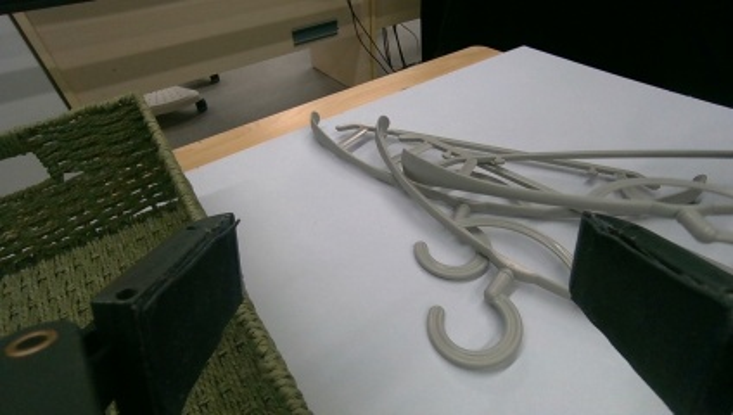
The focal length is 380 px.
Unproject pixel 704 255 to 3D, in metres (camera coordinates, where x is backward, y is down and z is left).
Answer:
(-0.307, 0.040, -0.278)

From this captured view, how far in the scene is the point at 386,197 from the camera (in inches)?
14.77

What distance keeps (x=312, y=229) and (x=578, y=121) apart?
0.365 m

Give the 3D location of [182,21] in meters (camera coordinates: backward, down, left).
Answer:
(-1.232, -0.614, 0.612)

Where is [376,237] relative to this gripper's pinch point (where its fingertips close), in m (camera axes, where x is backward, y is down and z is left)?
(-0.222, 0.020, 0.002)

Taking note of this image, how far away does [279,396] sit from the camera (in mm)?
125

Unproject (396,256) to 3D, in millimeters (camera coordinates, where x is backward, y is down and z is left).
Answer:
(-318, 42, -25)

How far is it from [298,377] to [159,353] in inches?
7.99

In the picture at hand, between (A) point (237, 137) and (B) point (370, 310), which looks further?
(A) point (237, 137)

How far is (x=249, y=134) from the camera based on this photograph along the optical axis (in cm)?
50.8

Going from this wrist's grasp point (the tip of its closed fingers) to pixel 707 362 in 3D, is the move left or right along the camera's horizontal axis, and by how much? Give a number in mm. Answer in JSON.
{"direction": "right", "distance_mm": 47}

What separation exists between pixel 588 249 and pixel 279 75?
2.222 meters

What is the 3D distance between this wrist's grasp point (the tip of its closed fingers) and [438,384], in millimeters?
167

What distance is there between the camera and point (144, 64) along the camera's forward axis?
1.226 m

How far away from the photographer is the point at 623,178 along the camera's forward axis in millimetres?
371

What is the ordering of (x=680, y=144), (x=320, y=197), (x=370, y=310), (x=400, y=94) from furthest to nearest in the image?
(x=400, y=94) → (x=680, y=144) → (x=320, y=197) → (x=370, y=310)

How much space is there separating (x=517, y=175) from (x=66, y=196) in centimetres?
41.2

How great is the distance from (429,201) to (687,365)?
0.999ft

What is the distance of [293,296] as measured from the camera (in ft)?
0.960

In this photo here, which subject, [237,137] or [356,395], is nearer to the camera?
[356,395]

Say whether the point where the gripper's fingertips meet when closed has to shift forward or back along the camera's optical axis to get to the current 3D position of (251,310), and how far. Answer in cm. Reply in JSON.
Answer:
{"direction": "forward", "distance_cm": 3.2}

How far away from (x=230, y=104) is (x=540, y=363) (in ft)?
6.235

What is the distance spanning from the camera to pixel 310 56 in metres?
2.156

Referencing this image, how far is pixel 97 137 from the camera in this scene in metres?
0.304

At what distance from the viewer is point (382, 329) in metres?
0.268

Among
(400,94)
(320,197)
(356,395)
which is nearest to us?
(356,395)

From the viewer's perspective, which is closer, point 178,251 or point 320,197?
point 178,251
